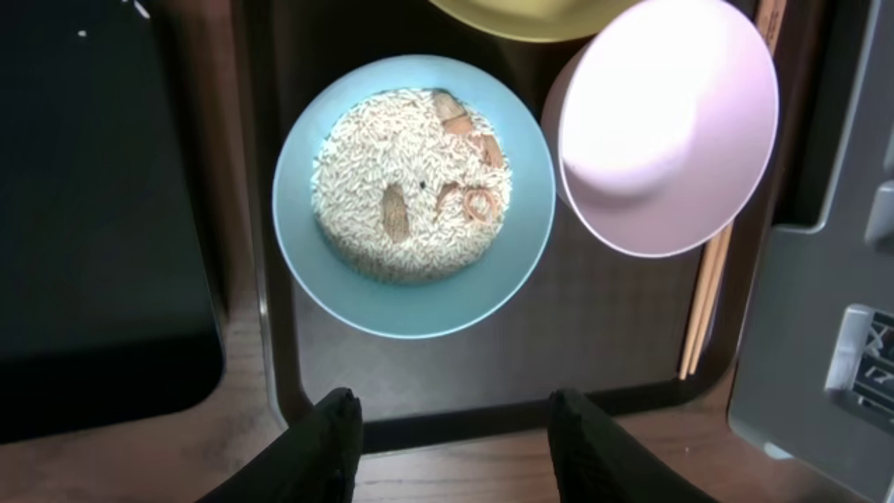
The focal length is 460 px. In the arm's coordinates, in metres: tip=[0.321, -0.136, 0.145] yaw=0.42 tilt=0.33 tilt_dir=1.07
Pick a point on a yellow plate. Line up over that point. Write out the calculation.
Yellow plate: at (523, 20)
Where the gripper would land: (374, 251)
Error right in the image ≈ 0.076 m
Error up in the image ≈ 0.111 m
Image right, in the arm's axes = (cos(yaw), sin(yaw)) = (cos(0.42), sin(0.42)) = (0.913, 0.408)
Image up, in the arm's axes = (-sin(yaw), cos(yaw)) = (-0.408, 0.913)
Move = error right × image right + error up × image up = 0.076 × (0.913, 0.408) + 0.111 × (-0.408, 0.913) = (0.024, 0.132) m
Goal = tip + move = (0.321, -0.136) + (0.024, 0.132) = (0.345, -0.004) m
Distance to move = √(0.024² + 0.132²) = 0.134 m
Lined up before the move (within 0.02 m)? 0.134 ≥ 0.02, so no
